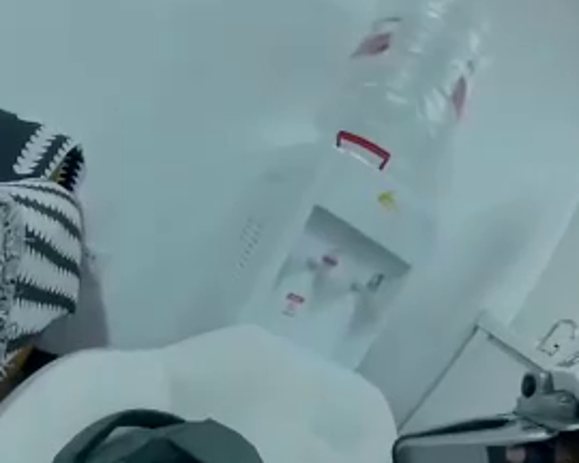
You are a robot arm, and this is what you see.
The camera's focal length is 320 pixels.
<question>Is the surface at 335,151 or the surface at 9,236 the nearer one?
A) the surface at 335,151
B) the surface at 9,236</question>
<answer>B) the surface at 9,236</answer>
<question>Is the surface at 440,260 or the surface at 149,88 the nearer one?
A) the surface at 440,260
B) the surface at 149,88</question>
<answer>B) the surface at 149,88</answer>
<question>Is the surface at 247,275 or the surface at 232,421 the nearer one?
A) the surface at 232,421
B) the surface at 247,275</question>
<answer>A) the surface at 232,421</answer>
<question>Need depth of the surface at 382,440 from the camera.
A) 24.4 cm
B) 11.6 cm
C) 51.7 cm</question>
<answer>C) 51.7 cm</answer>
